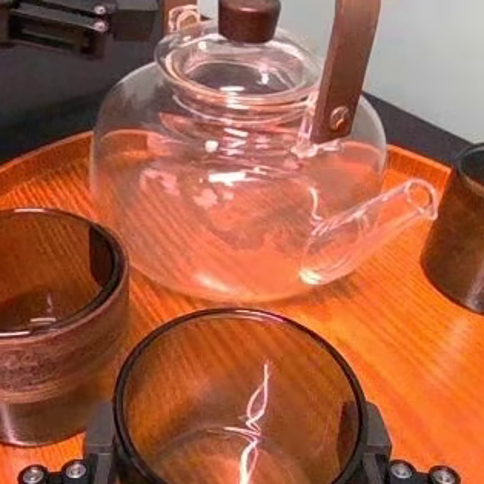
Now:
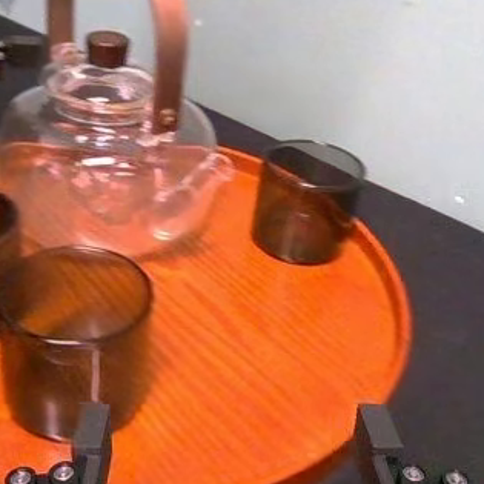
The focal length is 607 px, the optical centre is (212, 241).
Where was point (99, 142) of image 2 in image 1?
[231, 148]
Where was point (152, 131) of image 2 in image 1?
[314, 138]
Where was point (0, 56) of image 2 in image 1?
[101, 26]
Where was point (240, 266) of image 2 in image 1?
[410, 316]
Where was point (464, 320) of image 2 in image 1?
out of view
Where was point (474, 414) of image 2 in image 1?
out of view
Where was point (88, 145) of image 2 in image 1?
[217, 153]
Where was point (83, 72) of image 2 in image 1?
[211, 48]
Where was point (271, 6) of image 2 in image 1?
out of view
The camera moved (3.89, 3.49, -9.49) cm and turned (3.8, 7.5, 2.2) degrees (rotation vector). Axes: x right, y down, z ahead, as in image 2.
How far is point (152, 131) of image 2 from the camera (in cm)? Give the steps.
In image 1: (314, 138)
Lens distortion: small
Without the rotation = (314, 138) rotated by (-3.8, -7.5, -2.2) degrees = (230, 178)
Parallax in x = 230 - 152 = 78 px
Pixels from centre = 230 - 212 = 18 px
Depth = (focal length * move right - pixels from centre * move ahead) / parallax = (607 * 3.89 - 18 * (-9.49)) / 78 = (2361.23 - (-170.82)) / 78 = 2532.05 / 78 = 32.5 cm
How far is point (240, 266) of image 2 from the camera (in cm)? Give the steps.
In image 1: (410, 316)
Lens distortion: small
Without the rotation = (410, 316) rotated by (-3.8, -7.5, -2.2) degrees = (330, 348)
Parallax in x = 330 - 240 = 90 px
Pixels from centre = 330 - 212 = 118 px
Depth = (focal length * move right - pixels from centre * move ahead) / parallax = (607 * 3.89 - 118 * (-9.49)) / 90 = (2361.23 - (-1119.82)) / 90 = 3481.05 / 90 = 38.7 cm
